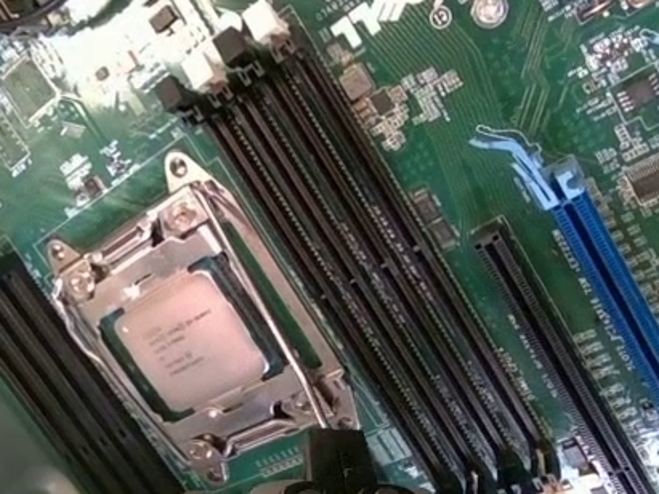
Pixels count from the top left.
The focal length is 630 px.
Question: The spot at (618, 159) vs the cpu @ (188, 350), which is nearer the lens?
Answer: the spot at (618, 159)

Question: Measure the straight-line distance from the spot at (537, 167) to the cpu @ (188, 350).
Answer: 115 millimetres

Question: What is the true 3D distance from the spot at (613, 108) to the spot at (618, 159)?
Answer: 12 millimetres

